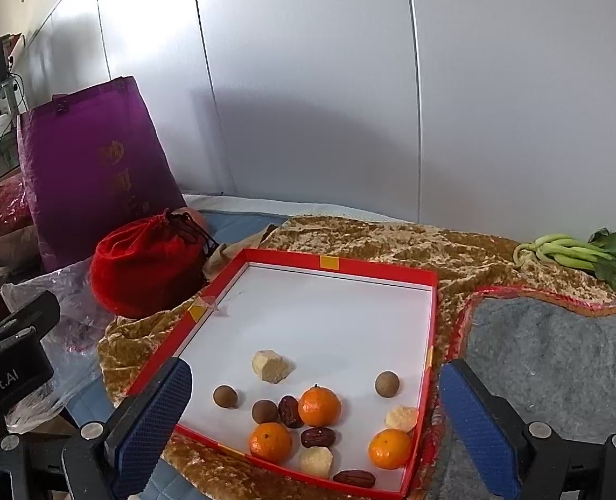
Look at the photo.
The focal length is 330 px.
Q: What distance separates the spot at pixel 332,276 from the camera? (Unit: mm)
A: 423 mm
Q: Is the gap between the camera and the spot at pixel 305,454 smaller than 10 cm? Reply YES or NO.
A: NO
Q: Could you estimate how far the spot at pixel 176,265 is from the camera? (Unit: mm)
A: 393 mm
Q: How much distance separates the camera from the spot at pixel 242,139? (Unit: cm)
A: 60.7 cm
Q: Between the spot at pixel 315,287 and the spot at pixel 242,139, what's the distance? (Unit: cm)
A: 35.3 cm
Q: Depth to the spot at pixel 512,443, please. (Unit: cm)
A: 6.0 cm
